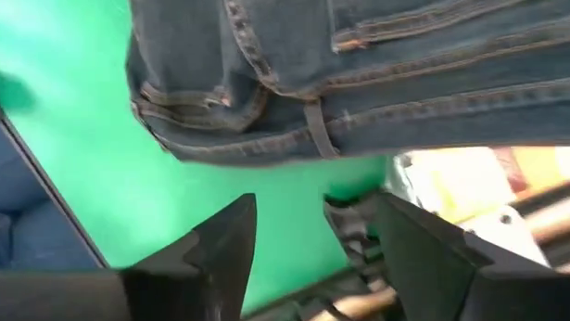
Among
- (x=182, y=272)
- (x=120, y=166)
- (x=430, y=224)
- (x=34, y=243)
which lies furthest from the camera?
(x=34, y=243)

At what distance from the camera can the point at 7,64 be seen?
0.395m

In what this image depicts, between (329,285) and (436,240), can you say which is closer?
(436,240)

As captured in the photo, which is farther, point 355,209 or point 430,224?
point 355,209

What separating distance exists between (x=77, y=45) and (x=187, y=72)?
23.3 cm

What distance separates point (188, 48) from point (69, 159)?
0.292 m

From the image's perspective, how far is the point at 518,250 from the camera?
0.272 meters

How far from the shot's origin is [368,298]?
32.5cm

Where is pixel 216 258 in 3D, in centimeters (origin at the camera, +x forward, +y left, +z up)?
(6.3, 1.4, -2.1)

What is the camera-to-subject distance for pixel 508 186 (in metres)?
0.270

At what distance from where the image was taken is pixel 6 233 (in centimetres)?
64.4

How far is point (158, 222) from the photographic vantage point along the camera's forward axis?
38.8 cm

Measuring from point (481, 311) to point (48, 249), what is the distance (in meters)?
0.816

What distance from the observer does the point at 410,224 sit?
81 mm

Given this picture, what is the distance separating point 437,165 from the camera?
0.275m

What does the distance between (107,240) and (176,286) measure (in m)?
0.444

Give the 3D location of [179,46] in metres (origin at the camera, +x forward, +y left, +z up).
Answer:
(0.226, 0.080, 0.086)

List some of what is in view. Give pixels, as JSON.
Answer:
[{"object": "waistband", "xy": [315, 132]}]
